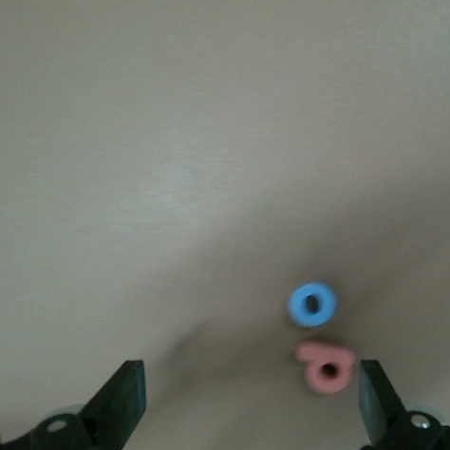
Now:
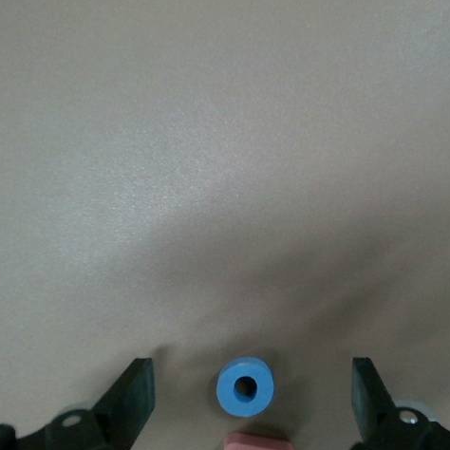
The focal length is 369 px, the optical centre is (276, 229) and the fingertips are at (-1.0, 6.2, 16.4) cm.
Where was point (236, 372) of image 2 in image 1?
[302, 293]
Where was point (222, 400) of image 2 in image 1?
[295, 315]
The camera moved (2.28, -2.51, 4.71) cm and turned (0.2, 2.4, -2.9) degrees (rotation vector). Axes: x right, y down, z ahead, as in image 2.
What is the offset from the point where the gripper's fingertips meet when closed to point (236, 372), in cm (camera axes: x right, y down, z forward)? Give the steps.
Same point in image 1: (302, 293)
Lens distortion: small
Without the rotation = (302, 293) rotated by (-0.2, -2.4, 2.9) degrees = (283, 295)
Disparity in y = 295 - 372 = -77 px
Pixels from centre = 295 - 229 = 66 px
Depth = (focal length · move down - pixels from centre · move ahead) / disparity = (369 · (-2.51) - 66 · 4.71) / (-77) = (-926.19 - 310.86) / (-77) = -1237.05 / (-77) = 16.1 cm
Right of the camera = (x - centre x) · depth / focal length = (236 - 276) · 16.1 / 369 = -1.7 cm
Down from the camera = (y - centre y) · depth / focal length = (372 - 229) · 16.1 / 369 = 6.2 cm
Offset = (right, down, depth) - fingertips = (-1.7, 6.2, 16.1) - (-1.0, 6.2, 16.4) = (-0.7, 0.0, -0.3) cm
Between the fingers? yes
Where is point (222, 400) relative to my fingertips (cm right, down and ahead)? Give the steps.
Same point in image 1: (295, 315)
Lens distortion: small
Without the rotation = (295, 315) rotated by (-0.2, -2.4, 2.9) degrees = (275, 317)
Disparity in y = 317 - 400 = -83 px
Pixels from centre = 317 - 229 = 88 px
Depth = (focal length · move down - pixels from centre · move ahead) / disparity = (369 · (-2.51) - 88 · 4.71) / (-83) = (-926.19 - 414.48) / (-83) = -1340.67 / (-83) = 16.2 cm
Right of the camera = (x - centre x) · depth / focal length = (222 - 276) · 16.2 / 369 = -2.4 cm
Down from the camera = (y - centre y) · depth / focal length = (400 - 229) · 16.2 / 369 = 7.5 cm
Offset = (right, down, depth) - fingertips = (-2.4, 7.5, 16.2) - (-1.0, 6.2, 16.4) = (-1.4, 1.3, -0.2) cm
Between the fingers? maybe
